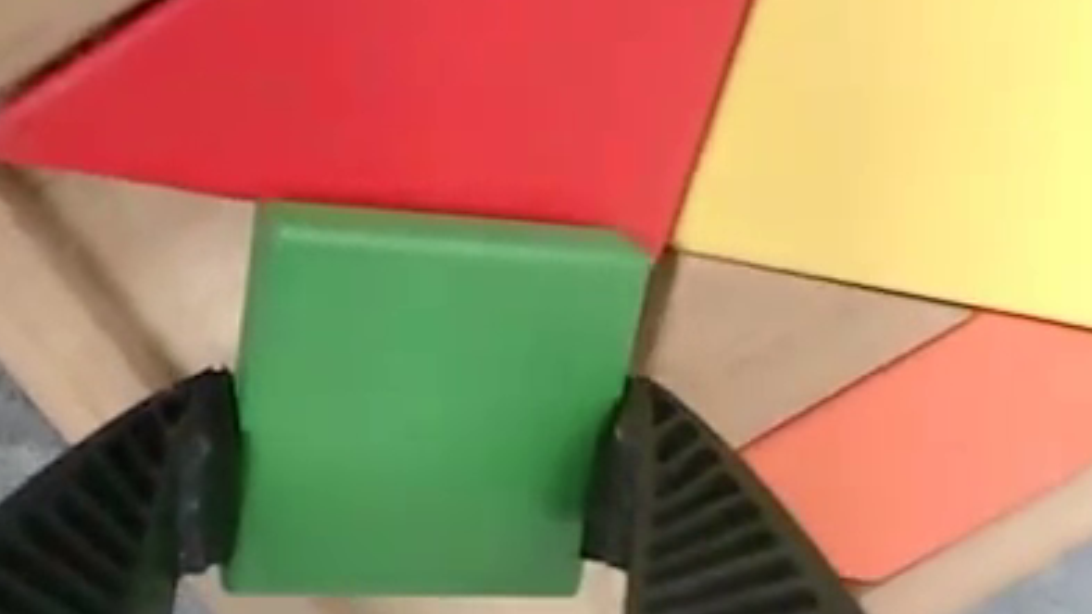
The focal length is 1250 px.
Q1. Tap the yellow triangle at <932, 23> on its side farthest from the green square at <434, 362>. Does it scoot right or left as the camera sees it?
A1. left

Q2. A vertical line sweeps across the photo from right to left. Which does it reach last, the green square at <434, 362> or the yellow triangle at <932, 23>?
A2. the green square

